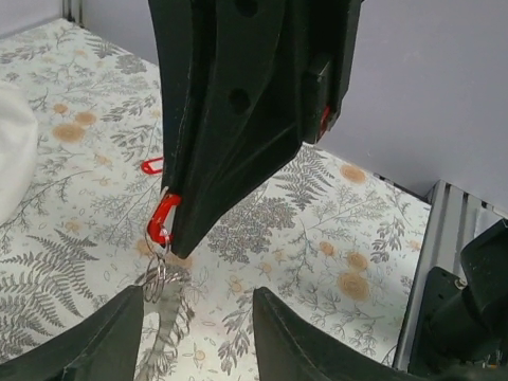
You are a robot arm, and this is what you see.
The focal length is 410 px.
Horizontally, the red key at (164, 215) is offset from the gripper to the left.
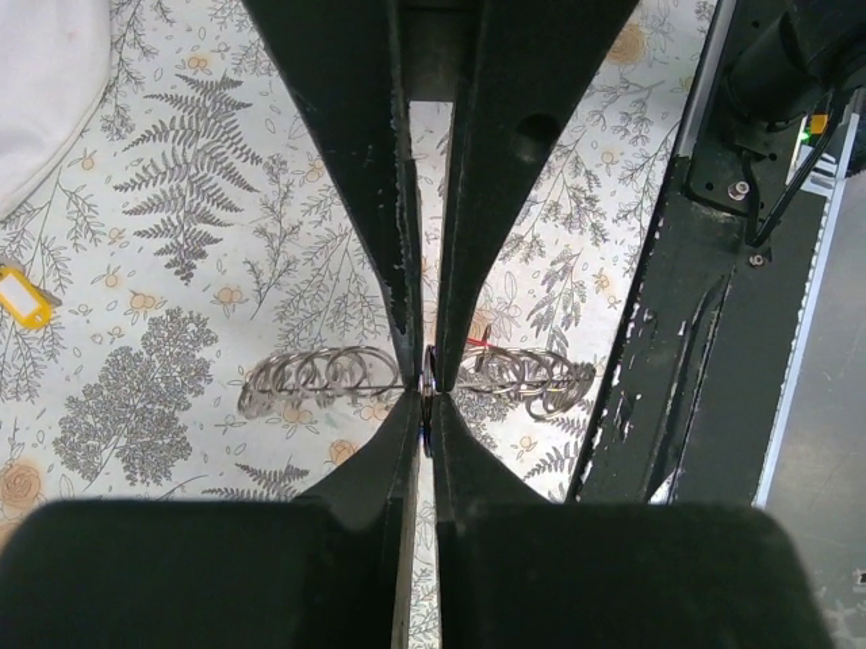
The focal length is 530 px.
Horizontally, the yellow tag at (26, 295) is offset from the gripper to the left.
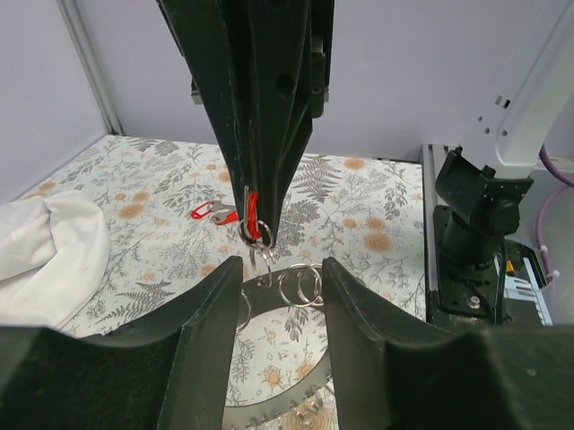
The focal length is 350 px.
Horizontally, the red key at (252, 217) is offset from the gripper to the left.
